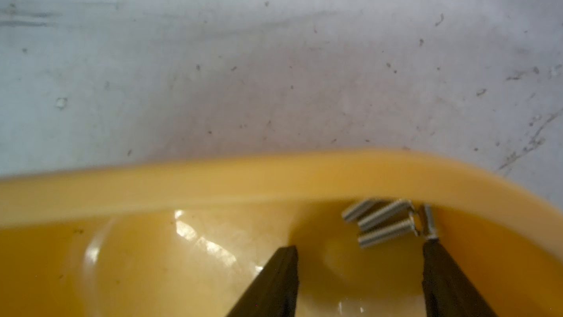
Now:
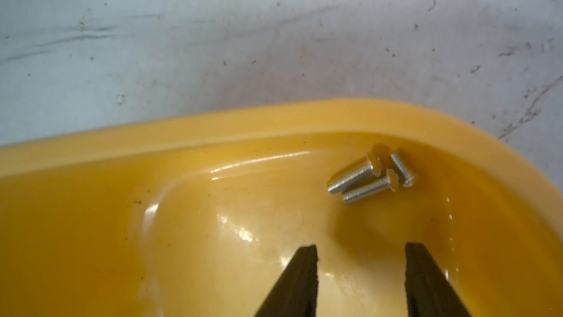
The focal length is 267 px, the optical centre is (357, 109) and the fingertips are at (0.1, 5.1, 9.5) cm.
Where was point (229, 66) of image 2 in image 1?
[203, 72]
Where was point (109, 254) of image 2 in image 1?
[35, 300]
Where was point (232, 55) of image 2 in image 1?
[208, 59]
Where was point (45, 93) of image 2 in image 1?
out of view
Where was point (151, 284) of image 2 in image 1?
out of view
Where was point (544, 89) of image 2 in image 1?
[549, 117]
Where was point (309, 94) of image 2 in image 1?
[298, 109]
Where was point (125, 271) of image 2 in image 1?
out of view
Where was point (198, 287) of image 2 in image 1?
out of view
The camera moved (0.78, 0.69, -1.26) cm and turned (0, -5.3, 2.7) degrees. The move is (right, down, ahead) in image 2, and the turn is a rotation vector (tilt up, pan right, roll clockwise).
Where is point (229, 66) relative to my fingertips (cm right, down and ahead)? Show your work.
Same point in image 1: (203, 72)
Lens distortion: small, but non-square pixels can throw off triangulation
Depth ≈ 11.6 cm
Right of the camera ≈ -5.6 cm
Down from the camera ≈ -1.7 cm
From the fingertips = (right, down, depth) - fingertips = (-5.6, -1.7, 11.6) - (0.1, 5.1, 9.5) = (-5.7, -6.8, 2.1) cm
Between the fingers? no
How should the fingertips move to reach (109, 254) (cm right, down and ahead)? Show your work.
Same point in image 1: (35, 300)
Lens distortion: small
Corrected for the turn = (35, 300) rotated by (0, 5.3, -2.7) degrees = (98, 295)
Parallax in y = 295 - 254 = 41 px
Pixels from centre = 295 - 109 = 186 px
Depth = (focal length × move down - pixels from centre × move ahead) / parallax = (267 × 0.69 - 186 × (-1.26)) / 41 = (184.23 - (-234.36)) / 41 = 418.59 / 41 = 10.2 cm
Right of the camera ≈ -9.5 cm
Down from the camera ≈ 5.2 cm
From the fingertips = (right, down, depth) - fingertips = (-9.5, 5.2, 10.2) - (0.1, 5.1, 9.5) = (-9.6, 0.1, 0.7) cm
Between the fingers? no
